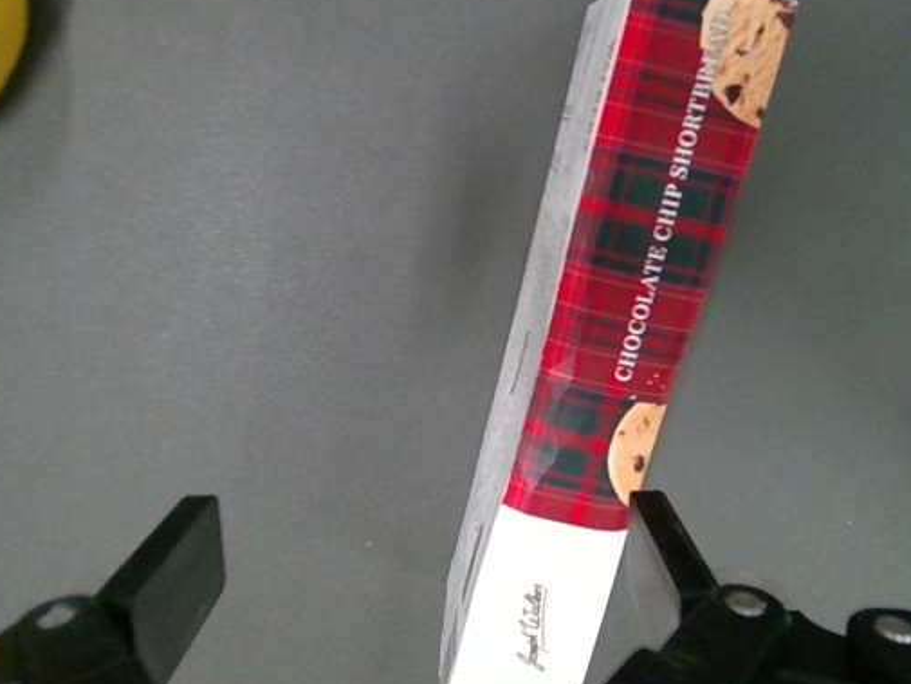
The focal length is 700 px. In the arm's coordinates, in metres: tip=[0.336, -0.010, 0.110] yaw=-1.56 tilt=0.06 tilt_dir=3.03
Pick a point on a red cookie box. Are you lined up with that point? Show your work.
Red cookie box: at (637, 296)
Where the gripper would land: (438, 349)
Error right in the picture ≈ 0.052 m
Error up in the picture ≈ 0.044 m
Picture right, in the arm's axes = (cos(yaw), sin(yaw)) = (cos(-1.56), sin(-1.56)) = (0.011, -1.000)
Picture up, in the arm's axes = (-sin(yaw), cos(yaw)) = (1.000, 0.011)
Move = error right × picture right + error up × picture up = 0.052 × (0.011, -1.000) + 0.044 × (1.000, 0.011) = (0.045, -0.052) m
Target = tip + move = (0.336, -0.010) + (0.045, -0.052) = (0.381, -0.062) m
Length of the move = √(0.045² + (-0.052)²) = 0.069 m
Lined up (within 0.02 m)? 0.069 ≥ 0.02, so no
